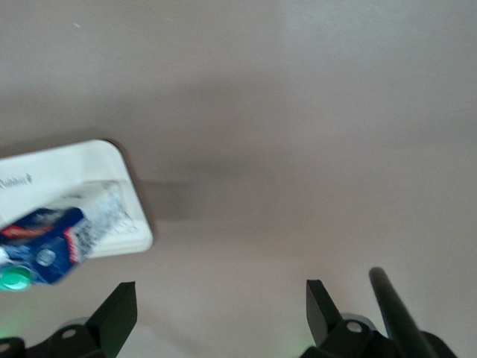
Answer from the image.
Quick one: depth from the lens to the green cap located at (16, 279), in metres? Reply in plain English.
Along the camera's viewing axis, the green cap located at (16, 279) is 0.319 metres out.

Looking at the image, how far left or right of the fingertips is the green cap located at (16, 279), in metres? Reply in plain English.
Lining my fingers up with the green cap located at (16, 279) takes a sideways move of 0.239 metres to the left.

